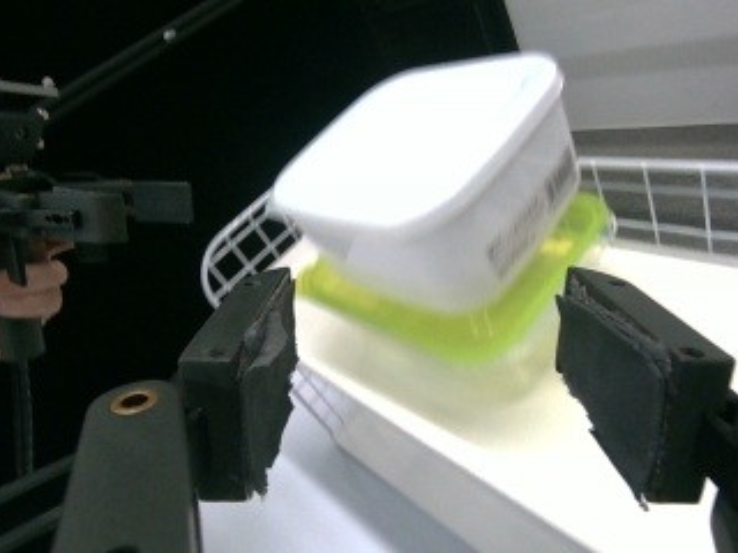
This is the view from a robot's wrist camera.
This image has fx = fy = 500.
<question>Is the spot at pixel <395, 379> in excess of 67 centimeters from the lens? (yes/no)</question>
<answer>No.</answer>
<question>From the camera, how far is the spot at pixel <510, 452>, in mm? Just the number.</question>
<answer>211</answer>
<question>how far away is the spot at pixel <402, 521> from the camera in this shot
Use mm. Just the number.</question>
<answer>430</answer>
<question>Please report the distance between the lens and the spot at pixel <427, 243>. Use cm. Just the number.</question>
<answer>19.0</answer>
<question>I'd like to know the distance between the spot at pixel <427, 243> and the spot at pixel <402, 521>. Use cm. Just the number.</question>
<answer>32.8</answer>
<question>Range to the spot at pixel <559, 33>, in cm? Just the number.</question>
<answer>153.0</answer>
